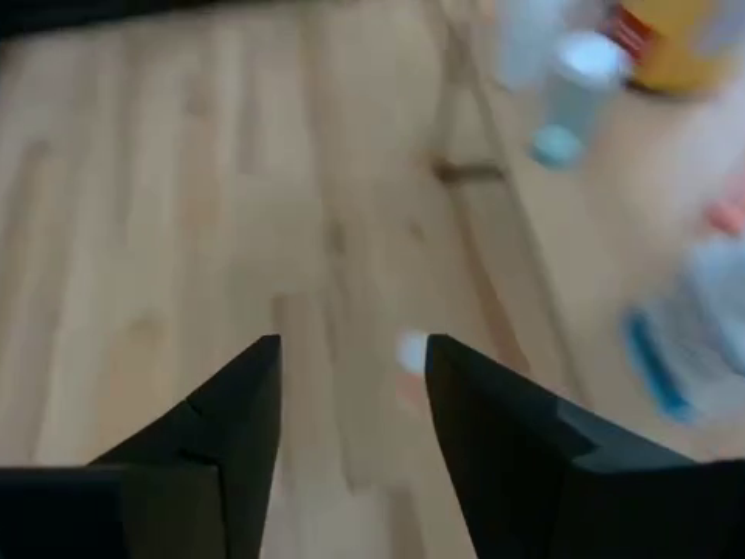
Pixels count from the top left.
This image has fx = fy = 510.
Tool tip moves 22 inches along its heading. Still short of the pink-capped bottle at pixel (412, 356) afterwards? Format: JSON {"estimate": false}
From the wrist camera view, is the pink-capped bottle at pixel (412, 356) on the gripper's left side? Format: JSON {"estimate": false}
